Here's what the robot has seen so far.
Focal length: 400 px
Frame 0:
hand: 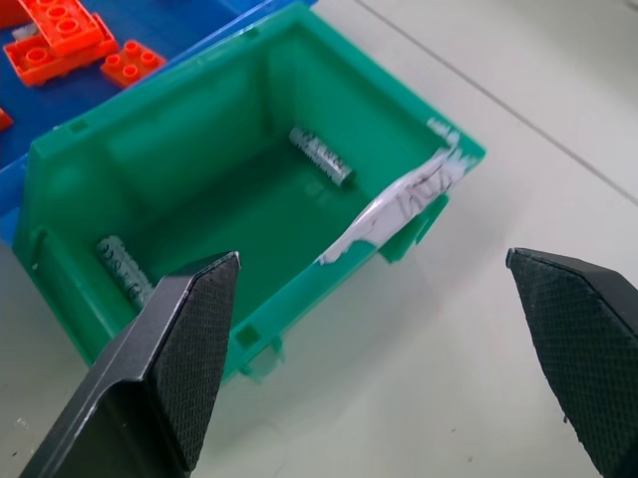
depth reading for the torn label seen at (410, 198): 17 centimeters
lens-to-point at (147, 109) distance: 18 centimeters
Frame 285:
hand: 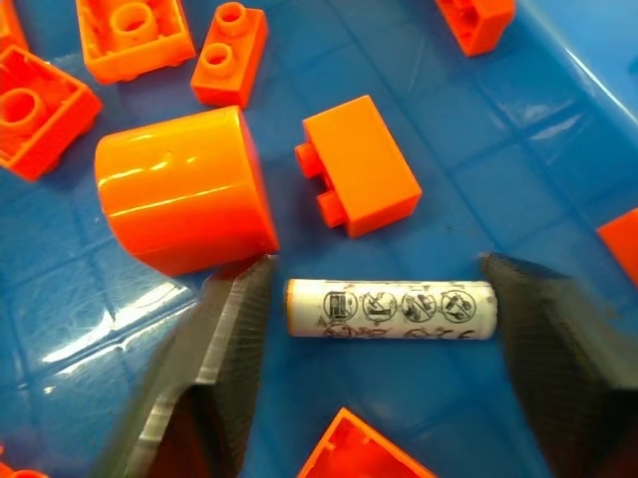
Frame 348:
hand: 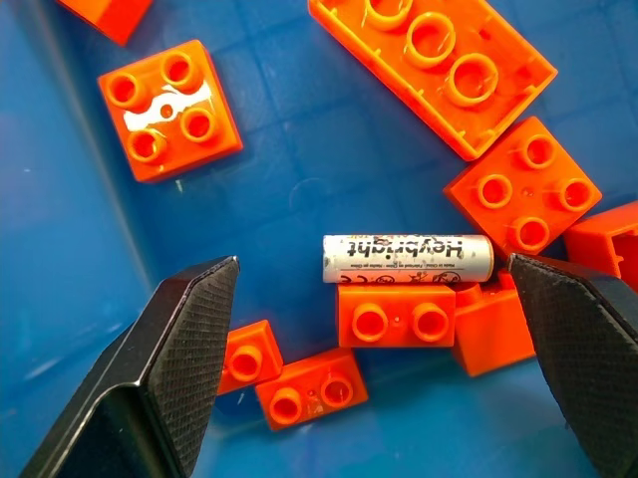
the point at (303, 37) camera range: 12 centimeters
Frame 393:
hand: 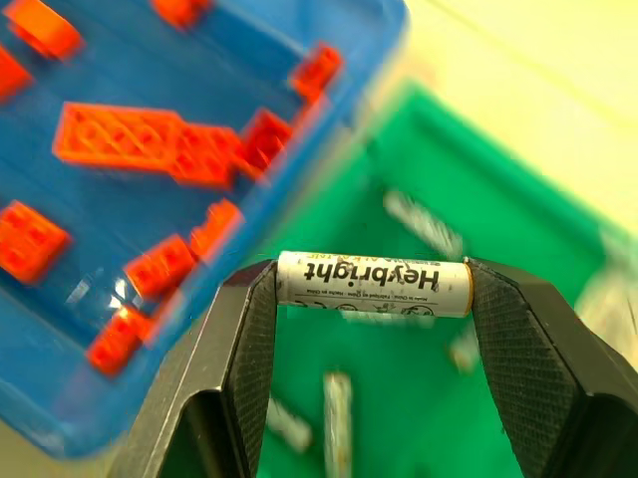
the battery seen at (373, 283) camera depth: 10 centimeters
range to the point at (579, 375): 6 centimeters
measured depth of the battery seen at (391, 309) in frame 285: 9 centimeters
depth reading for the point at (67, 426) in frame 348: 5 centimeters
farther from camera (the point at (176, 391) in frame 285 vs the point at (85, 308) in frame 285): The point at (85, 308) in frame 285
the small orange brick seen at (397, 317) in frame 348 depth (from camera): 11 centimeters
